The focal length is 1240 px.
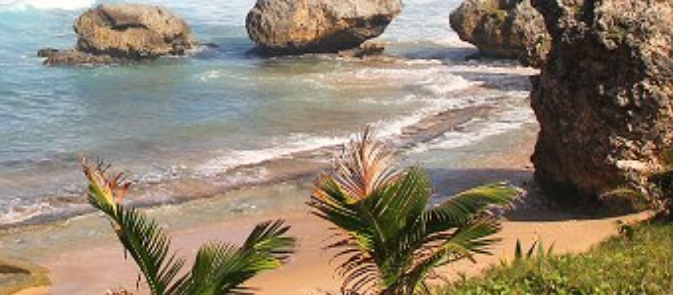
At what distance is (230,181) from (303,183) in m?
1.09

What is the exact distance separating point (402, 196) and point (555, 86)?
22.9ft

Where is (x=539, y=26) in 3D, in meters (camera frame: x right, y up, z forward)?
(4.65, 2.80, 29.38)

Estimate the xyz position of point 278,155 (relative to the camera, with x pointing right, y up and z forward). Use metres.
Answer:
(-0.95, -0.13, 20.09)

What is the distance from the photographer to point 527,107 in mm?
24228

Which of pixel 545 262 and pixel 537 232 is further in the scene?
pixel 537 232

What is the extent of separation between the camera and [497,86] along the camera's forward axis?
89.0ft

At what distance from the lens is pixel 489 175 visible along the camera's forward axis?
18.0 metres

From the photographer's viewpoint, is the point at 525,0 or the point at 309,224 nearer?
the point at 309,224

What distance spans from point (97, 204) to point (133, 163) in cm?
1235

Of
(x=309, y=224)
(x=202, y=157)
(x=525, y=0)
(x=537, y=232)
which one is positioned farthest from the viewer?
(x=525, y=0)

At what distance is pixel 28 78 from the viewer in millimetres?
27379

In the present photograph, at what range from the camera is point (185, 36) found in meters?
31.8

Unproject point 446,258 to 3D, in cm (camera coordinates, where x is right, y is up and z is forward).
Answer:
(77, -79, 894)

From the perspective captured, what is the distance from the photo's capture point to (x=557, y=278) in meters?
9.13

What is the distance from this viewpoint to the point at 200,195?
17.5 m

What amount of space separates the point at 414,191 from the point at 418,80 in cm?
1989

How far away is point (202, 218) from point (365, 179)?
830cm

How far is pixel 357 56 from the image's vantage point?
31219 millimetres

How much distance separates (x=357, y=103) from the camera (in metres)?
24.9

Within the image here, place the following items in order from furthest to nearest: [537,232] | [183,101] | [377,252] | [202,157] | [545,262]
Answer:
[183,101]
[202,157]
[537,232]
[545,262]
[377,252]

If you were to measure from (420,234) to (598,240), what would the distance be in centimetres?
460

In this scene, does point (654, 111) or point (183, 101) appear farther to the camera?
point (183, 101)
